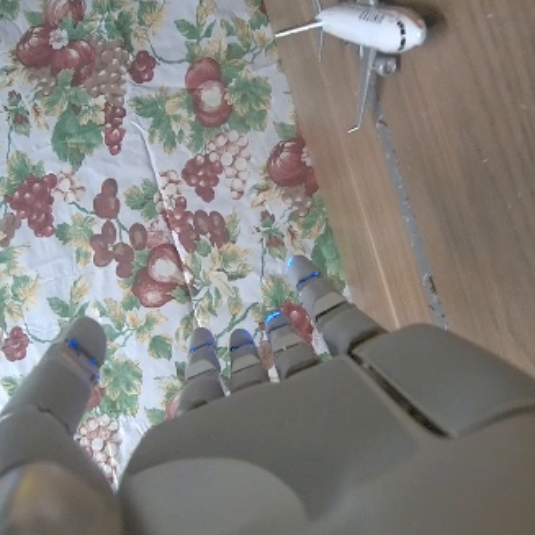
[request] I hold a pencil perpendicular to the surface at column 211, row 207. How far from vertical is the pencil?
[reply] ~86°
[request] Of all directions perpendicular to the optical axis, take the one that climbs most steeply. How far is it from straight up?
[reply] ~1°
